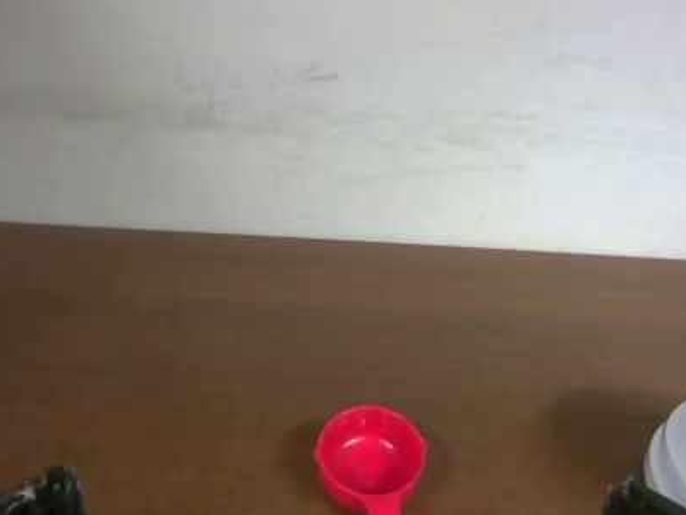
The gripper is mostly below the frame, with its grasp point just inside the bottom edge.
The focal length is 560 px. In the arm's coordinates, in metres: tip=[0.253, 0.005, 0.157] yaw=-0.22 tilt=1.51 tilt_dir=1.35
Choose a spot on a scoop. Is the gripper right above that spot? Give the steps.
Scoop: at (373, 447)
Going straight down, the gripper lands: below the image
Gap right in the image ≈ 0.019 m
Gap up in the image ≈ 0.177 m
Image right, in the arm's axes = (cos(yaw), sin(yaw)) = (cos(-0.22), sin(-0.22)) = (0.976, -0.218)
Image up, in the arm's axes = (-sin(yaw), cos(yaw)) = (0.218, 0.976)
Move = gap right × image right + gap up × image up = 0.019 × (0.976, -0.218) + 0.177 × (0.218, 0.976) = (0.057, 0.169) m
Target = tip + move = (0.253, 0.005) + (0.057, 0.169) = (0.310, 0.174) m
Distance to move = √(0.057² + 0.169²) = 0.178 m
Lined up (within 0.02 m)? 0.178 ≥ 0.02, so no
